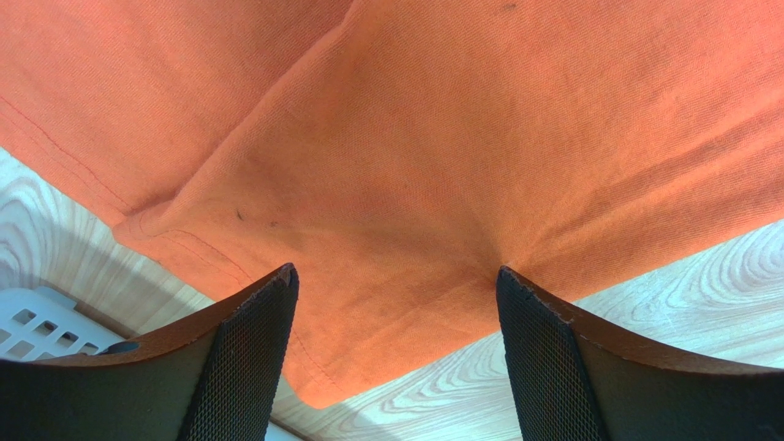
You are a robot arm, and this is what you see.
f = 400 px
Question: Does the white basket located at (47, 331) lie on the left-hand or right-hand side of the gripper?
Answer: Left

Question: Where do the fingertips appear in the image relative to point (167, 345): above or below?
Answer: Above

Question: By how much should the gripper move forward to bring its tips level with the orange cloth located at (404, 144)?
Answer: 0.7 inches

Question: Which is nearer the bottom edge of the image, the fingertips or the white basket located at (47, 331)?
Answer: The white basket located at (47, 331)

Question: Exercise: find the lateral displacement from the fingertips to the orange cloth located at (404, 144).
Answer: 0.1 inches to the right

